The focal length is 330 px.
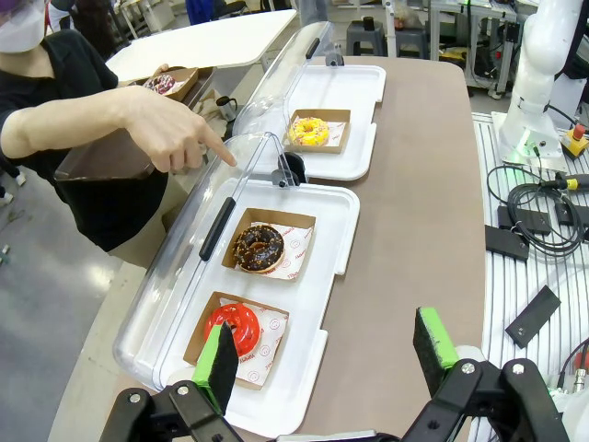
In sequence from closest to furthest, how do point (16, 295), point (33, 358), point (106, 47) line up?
point (33, 358)
point (16, 295)
point (106, 47)

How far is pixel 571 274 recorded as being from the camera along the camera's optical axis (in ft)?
1.915

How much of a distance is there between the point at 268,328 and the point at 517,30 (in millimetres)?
2322

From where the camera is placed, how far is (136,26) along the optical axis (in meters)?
4.168

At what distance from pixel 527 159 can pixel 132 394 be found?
102.4cm

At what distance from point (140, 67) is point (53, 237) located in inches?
58.85

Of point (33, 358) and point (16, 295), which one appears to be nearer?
point (33, 358)

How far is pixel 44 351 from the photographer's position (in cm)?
149.7

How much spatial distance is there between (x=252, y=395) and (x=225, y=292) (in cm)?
18.8

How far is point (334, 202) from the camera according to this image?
0.633 meters

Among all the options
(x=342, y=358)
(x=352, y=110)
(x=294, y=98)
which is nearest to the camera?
(x=342, y=358)

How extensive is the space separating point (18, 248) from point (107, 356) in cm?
154.1

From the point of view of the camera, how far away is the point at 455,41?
2.241 meters

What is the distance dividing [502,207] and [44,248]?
2701 mm

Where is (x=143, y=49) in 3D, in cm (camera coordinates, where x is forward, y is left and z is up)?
(158.5, 85.4, 100.7)

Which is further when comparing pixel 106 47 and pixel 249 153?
pixel 106 47

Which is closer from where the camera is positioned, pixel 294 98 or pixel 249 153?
pixel 249 153

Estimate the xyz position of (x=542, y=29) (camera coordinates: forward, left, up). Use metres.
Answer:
(0.513, -0.580, 0.457)

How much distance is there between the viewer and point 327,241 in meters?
0.591

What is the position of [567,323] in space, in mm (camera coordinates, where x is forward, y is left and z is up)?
(528, -602, -215)

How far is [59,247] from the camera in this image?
1.960 meters

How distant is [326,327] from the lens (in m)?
0.509

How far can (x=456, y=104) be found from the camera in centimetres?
76.4
